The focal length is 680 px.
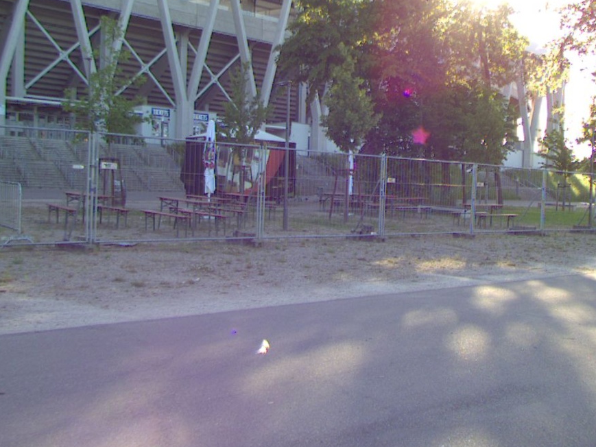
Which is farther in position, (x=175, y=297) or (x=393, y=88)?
(x=393, y=88)

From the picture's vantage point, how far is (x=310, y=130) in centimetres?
7112

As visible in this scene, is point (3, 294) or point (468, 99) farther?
point (468, 99)

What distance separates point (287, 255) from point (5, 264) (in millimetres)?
4695

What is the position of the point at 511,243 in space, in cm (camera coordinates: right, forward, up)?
(521, 1639, -45)

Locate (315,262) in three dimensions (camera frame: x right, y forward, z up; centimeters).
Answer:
(30, 1136, -62)

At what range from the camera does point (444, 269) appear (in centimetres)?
1144

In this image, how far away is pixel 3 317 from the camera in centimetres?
633

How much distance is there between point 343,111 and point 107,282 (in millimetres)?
14324

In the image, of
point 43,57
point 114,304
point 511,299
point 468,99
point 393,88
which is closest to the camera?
point 114,304

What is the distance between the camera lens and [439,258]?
12.7 metres

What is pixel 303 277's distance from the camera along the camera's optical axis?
31.8 feet

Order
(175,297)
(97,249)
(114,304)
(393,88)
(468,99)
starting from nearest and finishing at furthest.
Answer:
(114,304) < (175,297) < (97,249) < (393,88) < (468,99)

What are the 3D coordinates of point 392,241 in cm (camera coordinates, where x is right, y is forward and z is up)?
(216, 1547, -39)

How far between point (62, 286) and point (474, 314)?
4748 millimetres

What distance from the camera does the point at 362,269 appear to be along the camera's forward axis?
1072 centimetres

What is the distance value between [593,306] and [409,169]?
25.5 m

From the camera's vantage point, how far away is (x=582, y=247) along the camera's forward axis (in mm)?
16182

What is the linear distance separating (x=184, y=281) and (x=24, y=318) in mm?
2720

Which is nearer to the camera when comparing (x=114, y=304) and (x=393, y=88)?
(x=114, y=304)

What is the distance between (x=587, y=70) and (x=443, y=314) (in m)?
27.7

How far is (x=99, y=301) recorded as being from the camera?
291 inches

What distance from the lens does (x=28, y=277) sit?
8506 millimetres
